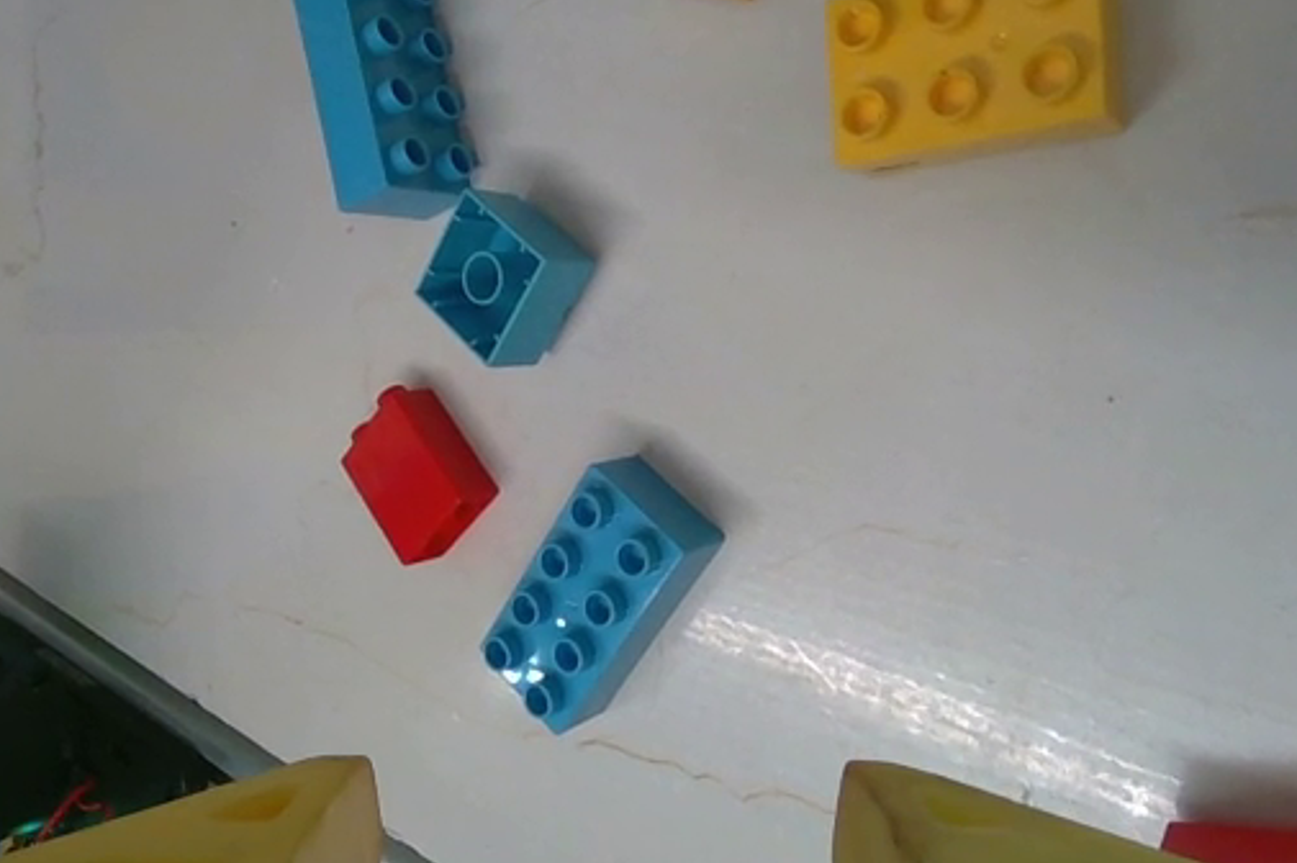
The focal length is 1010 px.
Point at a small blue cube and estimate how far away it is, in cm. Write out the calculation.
Pixel: (509, 276)
Opposite edges: (468, 344), (540, 211)
Size in pixels = sqrt((540 - 468)**2 + (344 - 211)**2) = 151 px
Real size ~ 3.7 cm
Distance = focal length * real size / size in pixels = 1010 * 3.7 / 151 = 24.7 cm
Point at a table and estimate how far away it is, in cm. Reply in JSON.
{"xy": [1113, 471], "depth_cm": 18.6}
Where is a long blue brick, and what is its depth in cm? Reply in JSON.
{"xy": [386, 80], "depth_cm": 25.0}
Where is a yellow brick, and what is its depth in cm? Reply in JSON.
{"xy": [972, 47], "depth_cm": 17.5}
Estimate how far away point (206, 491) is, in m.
0.36
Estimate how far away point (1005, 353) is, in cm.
19.6
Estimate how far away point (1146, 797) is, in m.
0.19
